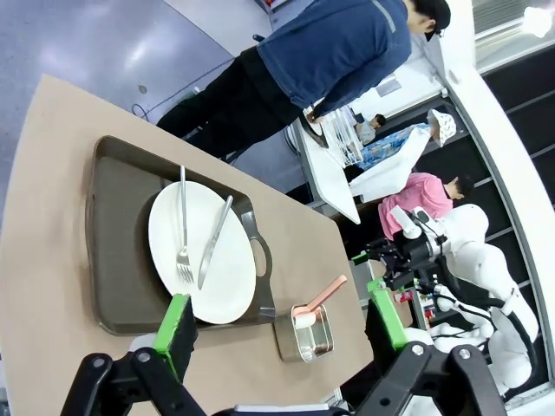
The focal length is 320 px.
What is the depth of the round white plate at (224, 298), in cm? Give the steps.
Real size ~ 25.1 cm
Opposite edges: (168, 185), (235, 319)
Apparent size = sqrt((235 - 168)**2 + (319 - 185)**2) = 150 px
Depth = focal length * real size / apparent size = 320 * 25.1 / 150 = 53.5 cm
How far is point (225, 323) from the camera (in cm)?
49.0
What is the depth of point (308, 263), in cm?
91.5
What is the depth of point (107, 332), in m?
0.331
